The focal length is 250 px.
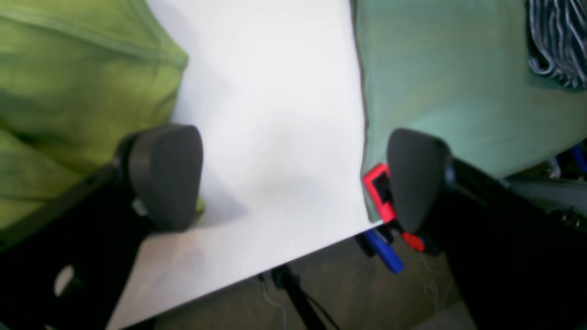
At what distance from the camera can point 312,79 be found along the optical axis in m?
0.206

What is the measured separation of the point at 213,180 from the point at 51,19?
124 mm

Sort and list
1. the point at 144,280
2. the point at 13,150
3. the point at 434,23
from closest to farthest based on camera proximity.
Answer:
the point at 13,150, the point at 144,280, the point at 434,23

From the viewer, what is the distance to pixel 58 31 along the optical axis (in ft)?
0.436

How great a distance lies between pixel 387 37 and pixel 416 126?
0.296ft

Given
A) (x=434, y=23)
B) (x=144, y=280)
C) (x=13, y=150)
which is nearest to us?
(x=13, y=150)

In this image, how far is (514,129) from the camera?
1.078 feet

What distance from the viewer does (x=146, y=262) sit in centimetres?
17.3

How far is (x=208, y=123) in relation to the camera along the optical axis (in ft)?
0.586

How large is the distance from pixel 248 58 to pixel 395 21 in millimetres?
146

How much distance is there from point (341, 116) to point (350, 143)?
2.6 cm

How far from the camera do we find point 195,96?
174mm

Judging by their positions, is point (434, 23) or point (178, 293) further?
point (434, 23)

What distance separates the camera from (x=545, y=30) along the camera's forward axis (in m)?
0.316

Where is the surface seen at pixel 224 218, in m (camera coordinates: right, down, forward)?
(-0.053, 0.040, 0.191)

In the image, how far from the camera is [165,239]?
0.579 ft

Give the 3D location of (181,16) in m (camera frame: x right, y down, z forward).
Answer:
(-0.075, -0.099, 0.166)

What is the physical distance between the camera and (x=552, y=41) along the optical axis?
318 mm

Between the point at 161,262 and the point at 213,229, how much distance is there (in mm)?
40

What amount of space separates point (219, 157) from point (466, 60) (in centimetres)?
28.5

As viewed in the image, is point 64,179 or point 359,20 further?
point 359,20

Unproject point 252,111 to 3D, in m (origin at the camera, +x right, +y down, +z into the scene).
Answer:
(-0.032, -0.041, 0.190)

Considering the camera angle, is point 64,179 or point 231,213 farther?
point 231,213
